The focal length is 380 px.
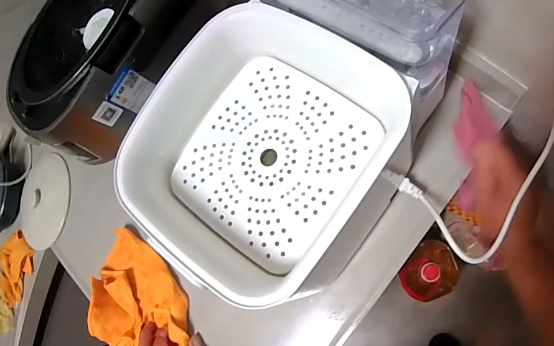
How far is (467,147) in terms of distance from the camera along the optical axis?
40.7 centimetres

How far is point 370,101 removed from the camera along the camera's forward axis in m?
0.384

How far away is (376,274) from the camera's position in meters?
0.426

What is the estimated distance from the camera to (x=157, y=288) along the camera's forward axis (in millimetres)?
511

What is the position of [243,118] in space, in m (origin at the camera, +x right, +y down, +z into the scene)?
(-0.039, -0.061, 0.430)

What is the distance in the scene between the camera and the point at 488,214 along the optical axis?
37.7cm

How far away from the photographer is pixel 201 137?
0.441 meters

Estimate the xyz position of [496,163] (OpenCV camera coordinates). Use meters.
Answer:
(0.243, -0.019, 0.383)

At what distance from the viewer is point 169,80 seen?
391mm

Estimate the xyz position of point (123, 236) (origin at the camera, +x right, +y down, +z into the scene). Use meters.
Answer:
(-0.240, 0.082, 0.551)

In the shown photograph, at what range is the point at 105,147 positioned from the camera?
48.1 centimetres

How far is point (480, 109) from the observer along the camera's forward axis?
1.363ft

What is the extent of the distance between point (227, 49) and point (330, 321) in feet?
1.105

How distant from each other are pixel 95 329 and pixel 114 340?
3.6 centimetres
